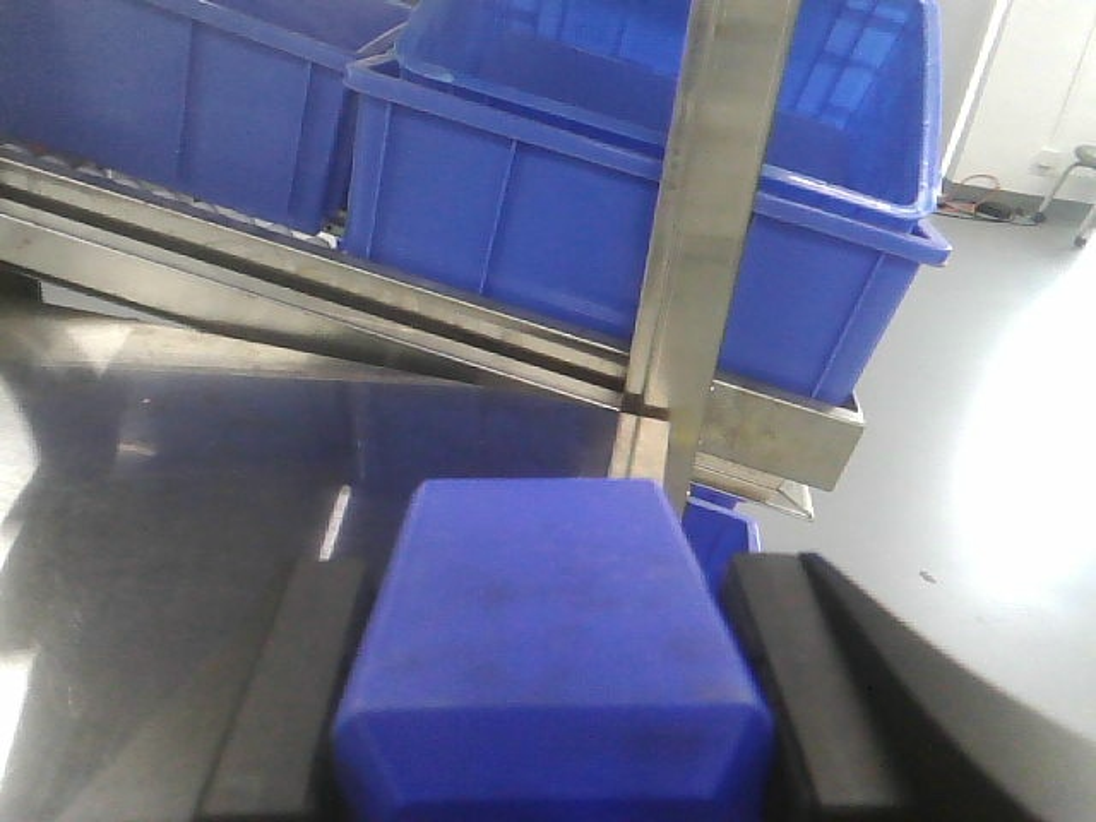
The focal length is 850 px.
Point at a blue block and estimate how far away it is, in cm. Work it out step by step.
Location: (550, 668)
Edges: (360, 650), (737, 650)
Span in pixels = 737 - 360 = 377 px
Real span ≈ 3.8 cm
Distance = focal length * real span / span in pixels = 850 * 3.8 / 377 = 8.6 cm
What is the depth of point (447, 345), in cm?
67.2
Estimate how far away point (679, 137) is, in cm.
55.0
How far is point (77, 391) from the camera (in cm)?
56.6
